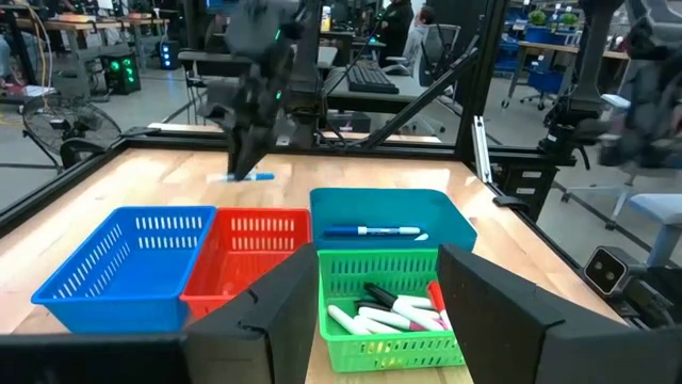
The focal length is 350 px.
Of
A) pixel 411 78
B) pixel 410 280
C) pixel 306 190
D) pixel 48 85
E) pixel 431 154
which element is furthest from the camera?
pixel 48 85

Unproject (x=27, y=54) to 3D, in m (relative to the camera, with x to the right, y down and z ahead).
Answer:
(-3.283, -1.454, 3.548)

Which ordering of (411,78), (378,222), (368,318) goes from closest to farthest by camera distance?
(368,318), (378,222), (411,78)

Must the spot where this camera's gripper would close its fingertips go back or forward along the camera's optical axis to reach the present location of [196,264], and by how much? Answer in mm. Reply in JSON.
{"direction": "forward", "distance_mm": 214}

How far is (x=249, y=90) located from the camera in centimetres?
44.0

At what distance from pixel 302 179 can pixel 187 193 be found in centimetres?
19.7

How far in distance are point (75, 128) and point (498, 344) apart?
2845 mm

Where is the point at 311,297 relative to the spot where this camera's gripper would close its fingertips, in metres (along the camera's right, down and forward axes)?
(-0.019, 0.008, -0.018)

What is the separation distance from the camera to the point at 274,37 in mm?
418

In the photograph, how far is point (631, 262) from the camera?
0.39m

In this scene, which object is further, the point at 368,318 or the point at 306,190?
the point at 306,190

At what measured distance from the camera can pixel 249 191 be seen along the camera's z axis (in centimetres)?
58.4

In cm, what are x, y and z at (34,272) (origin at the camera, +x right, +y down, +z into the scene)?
(-33.9, 8.5, 37.4)

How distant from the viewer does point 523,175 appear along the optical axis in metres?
0.80

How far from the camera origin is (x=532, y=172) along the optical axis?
2.610ft

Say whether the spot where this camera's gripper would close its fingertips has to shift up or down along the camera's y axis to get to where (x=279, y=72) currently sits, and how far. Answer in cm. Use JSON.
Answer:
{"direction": "up", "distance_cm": 18.3}

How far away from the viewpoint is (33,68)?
360.3cm

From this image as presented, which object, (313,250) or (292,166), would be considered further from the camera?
(292,166)

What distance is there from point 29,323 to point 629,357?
438mm

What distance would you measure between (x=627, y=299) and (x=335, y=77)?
0.98 metres

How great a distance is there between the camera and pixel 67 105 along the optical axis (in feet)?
8.23

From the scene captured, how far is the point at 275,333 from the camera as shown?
63 millimetres

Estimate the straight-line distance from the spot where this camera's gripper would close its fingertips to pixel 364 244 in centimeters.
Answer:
34.1

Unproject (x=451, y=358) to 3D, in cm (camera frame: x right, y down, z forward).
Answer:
(9.4, 14.3, 29.9)

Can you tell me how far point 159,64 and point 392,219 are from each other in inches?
213.19

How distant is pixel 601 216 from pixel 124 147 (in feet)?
9.04

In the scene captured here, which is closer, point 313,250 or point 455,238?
point 313,250
